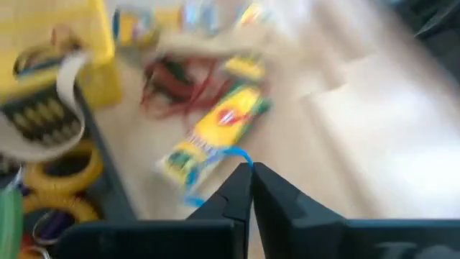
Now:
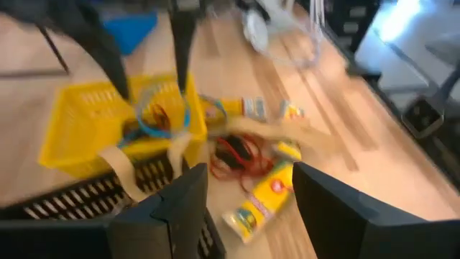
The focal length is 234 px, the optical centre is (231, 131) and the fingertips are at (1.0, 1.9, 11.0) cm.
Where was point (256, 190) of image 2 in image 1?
[199, 125]
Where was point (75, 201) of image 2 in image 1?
out of view
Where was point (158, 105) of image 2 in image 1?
[66, 27]
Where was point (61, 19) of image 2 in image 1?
out of view
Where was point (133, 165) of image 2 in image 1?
[6, 108]
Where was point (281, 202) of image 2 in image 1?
[233, 136]
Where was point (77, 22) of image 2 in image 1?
out of view
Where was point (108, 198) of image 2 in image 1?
out of view
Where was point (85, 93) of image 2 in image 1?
out of view
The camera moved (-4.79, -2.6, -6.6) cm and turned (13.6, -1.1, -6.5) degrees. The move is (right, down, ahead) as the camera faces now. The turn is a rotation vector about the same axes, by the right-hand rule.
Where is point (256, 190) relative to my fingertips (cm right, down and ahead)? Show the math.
Match in image 1: (199, 125)
Lens distortion: small
Corrected for the turn = (199, 125) rotated by (-13.6, 1.1, 6.5) degrees = (201, 178)
Parallax in x = 201 - 256 = -55 px
Pixels from centre = 201 - 231 = -30 px
Depth = (focal length · move right - pixels from centre · move ahead) / parallax = (234 · (-4.79) - (-30) · (-6.6)) / (-55) = (-1120.86 - 198) / (-55) = -1318.86 / (-55) = 24.0 cm
Right of the camera = (x - centre x) · depth / focal length = (256 - 231) · 24.0 / 234 = 2.6 cm
Down from the camera = (y - centre y) · depth / focal length = (190 - 131) · 24.0 / 234 = 6.1 cm
From the fingertips = (right, down, depth) - fingertips = (2.6, 6.1, 24.0) - (1.0, 1.9, 11.0) = (1.6, 4.2, 13.0) cm
Between the fingers? no
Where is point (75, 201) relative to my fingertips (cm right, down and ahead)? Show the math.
Match in image 1: out of view, so can't triangulate
Depth ≈ 20.6 cm
Right of the camera ≈ -13.9 cm
Down from the camera ≈ 6.2 cm
From the fingertips = (right, down, depth) - fingertips = (-13.9, 6.2, 20.6) - (1.0, 1.9, 11.0) = (-14.9, 4.3, 9.6) cm
Between the fingers? no
